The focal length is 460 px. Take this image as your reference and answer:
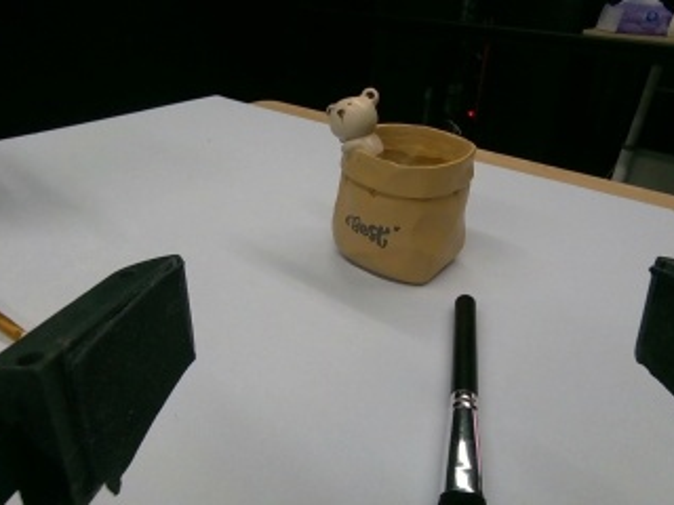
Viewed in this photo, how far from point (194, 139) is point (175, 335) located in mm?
474

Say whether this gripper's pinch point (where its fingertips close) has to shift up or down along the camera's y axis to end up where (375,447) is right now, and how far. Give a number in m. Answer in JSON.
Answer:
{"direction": "down", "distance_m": 0.071}

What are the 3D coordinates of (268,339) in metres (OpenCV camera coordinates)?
(-0.034, 0.045, 0.237)

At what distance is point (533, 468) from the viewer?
0.558 feet

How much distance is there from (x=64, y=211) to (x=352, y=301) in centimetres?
24.7

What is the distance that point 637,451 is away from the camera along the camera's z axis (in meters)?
0.174

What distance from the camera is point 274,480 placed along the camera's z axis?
171 mm

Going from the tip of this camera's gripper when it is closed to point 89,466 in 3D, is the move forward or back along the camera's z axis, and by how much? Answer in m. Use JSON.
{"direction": "back", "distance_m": 0.048}

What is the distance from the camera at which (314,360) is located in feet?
0.733

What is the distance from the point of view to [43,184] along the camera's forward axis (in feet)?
1.341

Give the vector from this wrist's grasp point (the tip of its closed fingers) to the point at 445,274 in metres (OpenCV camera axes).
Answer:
(0.051, 0.007, 0.174)

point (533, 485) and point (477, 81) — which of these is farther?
point (477, 81)

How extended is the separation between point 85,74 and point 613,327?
1.274 m

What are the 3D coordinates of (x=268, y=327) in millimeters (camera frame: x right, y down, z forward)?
(-36, 40, 246)

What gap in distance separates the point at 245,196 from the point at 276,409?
0.226 metres

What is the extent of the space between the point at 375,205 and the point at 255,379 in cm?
11.2

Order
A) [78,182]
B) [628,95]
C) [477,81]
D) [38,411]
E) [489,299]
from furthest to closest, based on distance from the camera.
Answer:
[477,81] > [628,95] > [78,182] > [489,299] > [38,411]

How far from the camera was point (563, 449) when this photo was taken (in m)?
0.176

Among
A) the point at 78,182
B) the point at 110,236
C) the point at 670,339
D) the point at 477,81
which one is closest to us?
the point at 670,339

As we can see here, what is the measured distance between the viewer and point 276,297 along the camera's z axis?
0.267 m

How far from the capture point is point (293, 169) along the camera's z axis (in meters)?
0.441

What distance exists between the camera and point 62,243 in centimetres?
32.4

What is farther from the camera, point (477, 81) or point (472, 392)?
point (477, 81)

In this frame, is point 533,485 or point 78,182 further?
point 78,182

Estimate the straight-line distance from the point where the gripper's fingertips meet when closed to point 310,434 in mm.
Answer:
105

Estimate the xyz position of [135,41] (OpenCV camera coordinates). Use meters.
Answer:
(-0.515, -0.546, 1.214)
